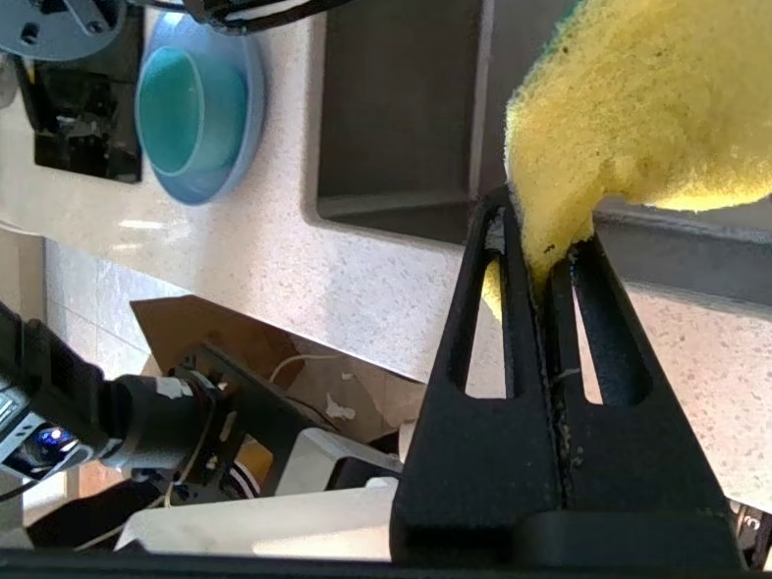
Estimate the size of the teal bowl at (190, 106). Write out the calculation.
Physical size ≈ 11.0 cm
Opposite edges: (179, 175), (199, 53)
Size in pixels = √((199 − 179)² + (175 − 53)²) = 124 px
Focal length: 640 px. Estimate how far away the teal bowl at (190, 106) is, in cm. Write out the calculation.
Distance from the camera = focal length × physical size / size in pixels = 640 × 11.0 / 124 = 56.8 cm
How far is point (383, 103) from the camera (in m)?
0.607
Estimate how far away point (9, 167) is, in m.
0.936
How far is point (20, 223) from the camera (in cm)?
92.3
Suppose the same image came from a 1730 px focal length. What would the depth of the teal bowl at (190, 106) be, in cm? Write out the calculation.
Distance from the camera = focal length × physical size / size in pixels = 1730 × 11.0 / 124 = 153.5 cm
